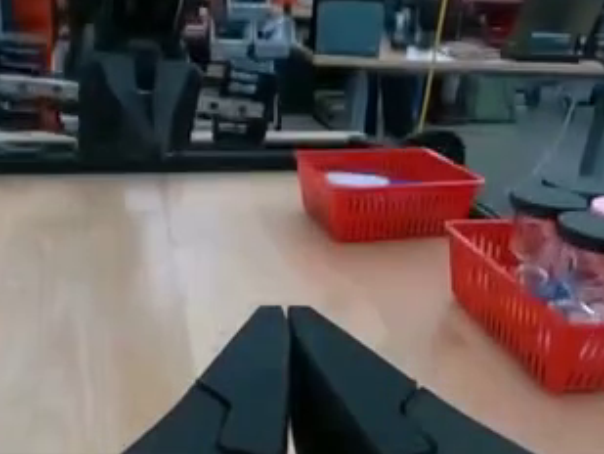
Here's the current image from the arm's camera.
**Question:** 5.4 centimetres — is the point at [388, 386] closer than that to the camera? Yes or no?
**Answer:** No.

